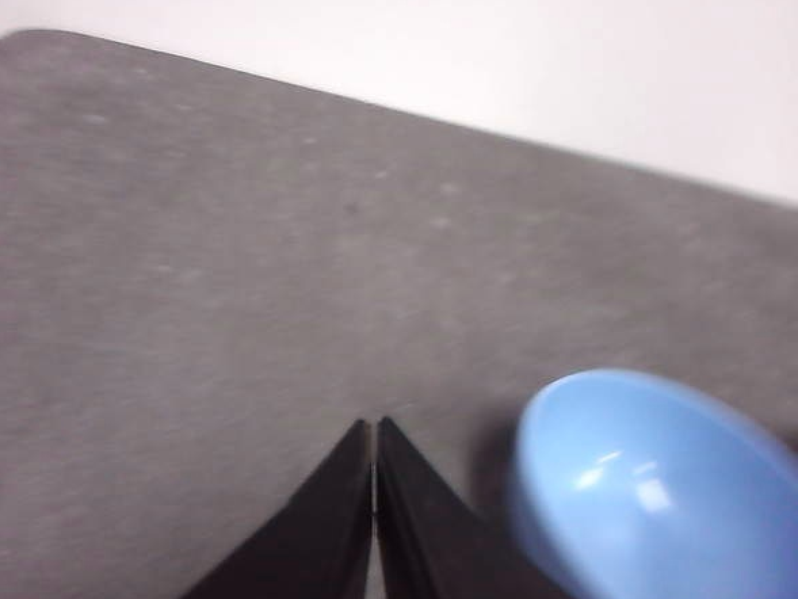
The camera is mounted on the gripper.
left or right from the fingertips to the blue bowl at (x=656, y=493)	right
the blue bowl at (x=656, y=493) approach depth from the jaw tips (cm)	13
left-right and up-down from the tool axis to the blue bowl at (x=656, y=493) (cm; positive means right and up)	[13, -12]
